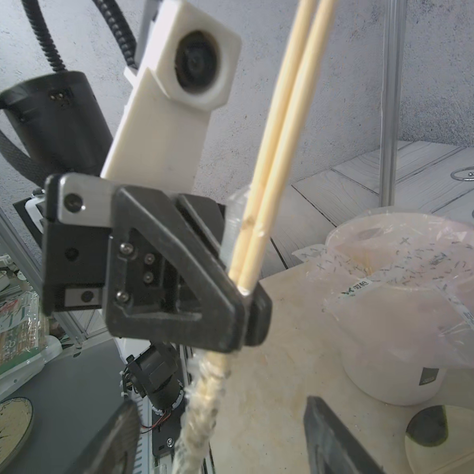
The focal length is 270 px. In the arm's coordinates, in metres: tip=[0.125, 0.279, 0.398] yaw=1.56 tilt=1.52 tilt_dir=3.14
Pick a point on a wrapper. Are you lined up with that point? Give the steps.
Wrapper: at (206, 394)
Going straight down, the gripper lands at: (225, 404)
Gap right in the picture ≈ -0.005 m
Gap up in the picture ≈ 0.001 m
Picture right, in the arm's axes = (cos(yaw), sin(yaw)) = (cos(1.56), sin(1.56)) = (0.011, 1.000)
Picture up, in the arm's axes = (-sin(yaw), cos(yaw)) = (-1.000, 0.011)
Move = gap right × picture right + gap up × picture up = -0.005 × (0.011, 1.000) + 0.001 × (-1.000, 0.011) = (-0.001, -0.005) m
Goal = tip + move = (0.125, 0.279) + (-0.001, -0.005) = (0.124, 0.274) m
Distance to move = √((-0.001)² + (-0.005)²) = 0.005 m
Lined up (within 0.02 m)? 0.005 < 0.02, so yes
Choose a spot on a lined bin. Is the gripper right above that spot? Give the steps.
Lined bin: at (383, 382)
Going straight down, the gripper lands at: (225, 404)
Gap right in the picture ≈ 0.173 m
Gap up in the picture ≈ 0.210 m
Picture right, in the arm's axes = (cos(yaw), sin(yaw)) = (cos(1.56), sin(1.56)) = (0.011, 1.000)
Picture up, in the arm's axes = (-sin(yaw), cos(yaw)) = (-1.000, 0.011)
Move = gap right × picture right + gap up × picture up = 0.173 × (0.011, 1.000) + 0.210 × (-1.000, 0.011) = (-0.208, 0.175) m
Goal = tip + move = (0.125, 0.279) + (-0.208, 0.175) = (-0.083, 0.454) m
Distance to move = √((-0.208)² + 0.175²) = 0.272 m
Lined up (within 0.02 m)? 0.272 ≥ 0.02, so no
